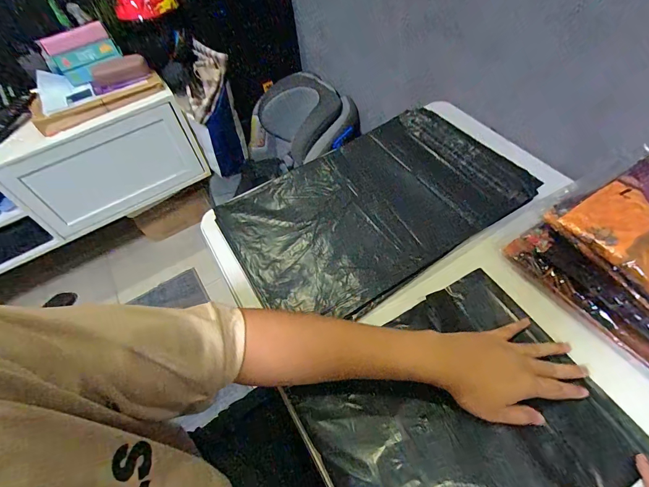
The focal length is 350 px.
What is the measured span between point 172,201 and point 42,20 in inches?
29.85

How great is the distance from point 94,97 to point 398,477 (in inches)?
50.80

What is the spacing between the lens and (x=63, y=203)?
1.160m

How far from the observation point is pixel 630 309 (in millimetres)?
405

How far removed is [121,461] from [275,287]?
0.963 feet

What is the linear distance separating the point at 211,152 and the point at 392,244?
97.4cm

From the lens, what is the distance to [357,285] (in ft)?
1.698

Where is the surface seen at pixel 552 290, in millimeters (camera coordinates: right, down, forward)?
(318, 65, 483)

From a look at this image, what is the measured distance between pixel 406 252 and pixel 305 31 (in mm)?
957

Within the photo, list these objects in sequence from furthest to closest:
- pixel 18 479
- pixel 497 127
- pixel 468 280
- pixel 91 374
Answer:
pixel 497 127
pixel 468 280
pixel 91 374
pixel 18 479

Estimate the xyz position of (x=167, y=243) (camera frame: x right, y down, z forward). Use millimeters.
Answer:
(-743, -1, 1634)

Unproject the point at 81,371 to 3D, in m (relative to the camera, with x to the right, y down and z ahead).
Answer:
(-0.179, 0.094, 0.254)

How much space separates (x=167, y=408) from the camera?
0.325 m

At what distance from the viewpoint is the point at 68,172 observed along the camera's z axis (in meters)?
1.139

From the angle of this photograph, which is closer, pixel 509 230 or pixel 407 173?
pixel 509 230

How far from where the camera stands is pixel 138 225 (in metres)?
1.590

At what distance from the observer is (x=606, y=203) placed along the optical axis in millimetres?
431

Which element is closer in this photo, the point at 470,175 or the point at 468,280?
the point at 468,280

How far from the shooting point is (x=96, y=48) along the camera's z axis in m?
1.099

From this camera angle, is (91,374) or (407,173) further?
(407,173)

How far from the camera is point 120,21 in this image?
118.8 cm

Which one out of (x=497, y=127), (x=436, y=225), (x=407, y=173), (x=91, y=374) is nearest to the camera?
(x=91, y=374)

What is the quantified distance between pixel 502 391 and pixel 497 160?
1.373 ft
